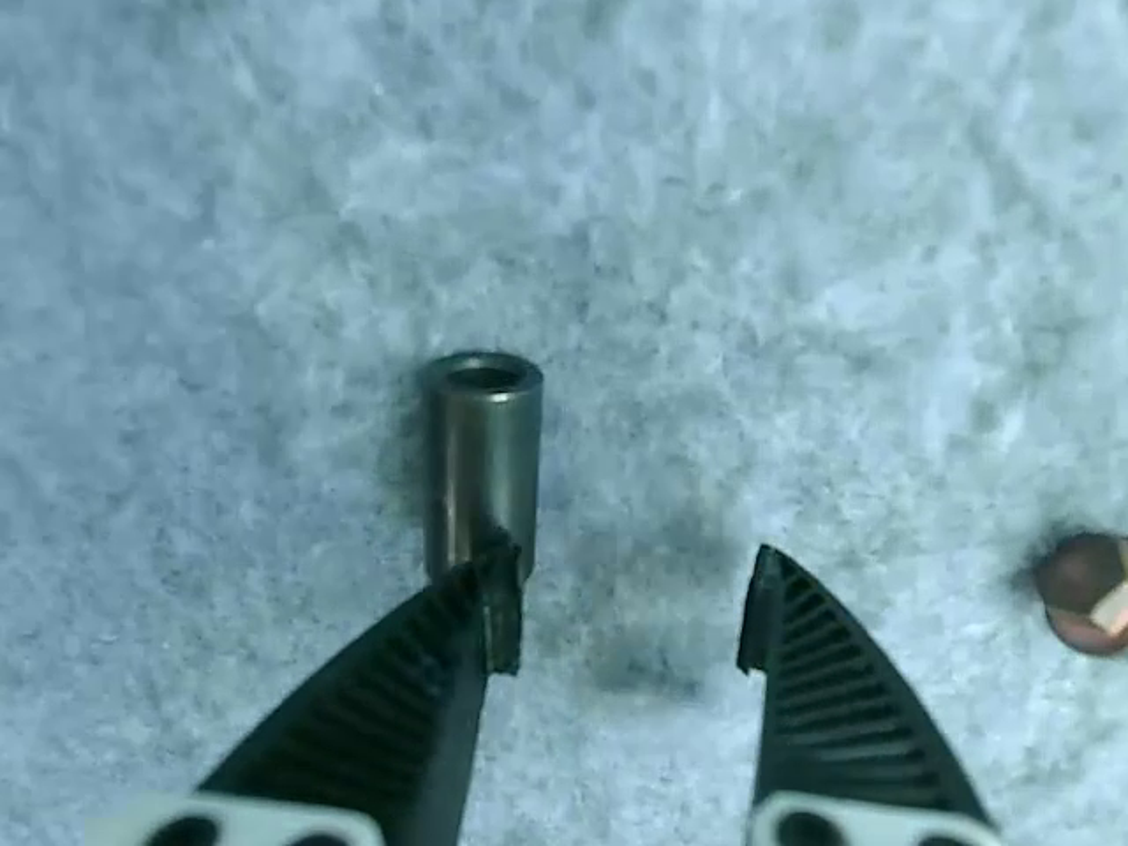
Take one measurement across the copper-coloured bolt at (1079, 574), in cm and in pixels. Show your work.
Actual size ≈ 1.9 cm
Edges: (1079, 533), (1079, 651)
Apparent size = 651 - 533 = 118 px
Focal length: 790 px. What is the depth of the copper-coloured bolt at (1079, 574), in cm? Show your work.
Distance from the camera = focal length × actual size / apparent size = 790 × 1.9 / 118 = 12.7 cm
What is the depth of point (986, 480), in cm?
12.8
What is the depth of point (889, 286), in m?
0.116
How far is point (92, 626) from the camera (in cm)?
15.1
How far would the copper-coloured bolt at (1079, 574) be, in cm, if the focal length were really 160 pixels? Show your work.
Distance from the camera = focal length × actual size / apparent size = 160 × 1.9 / 118 = 2.6 cm
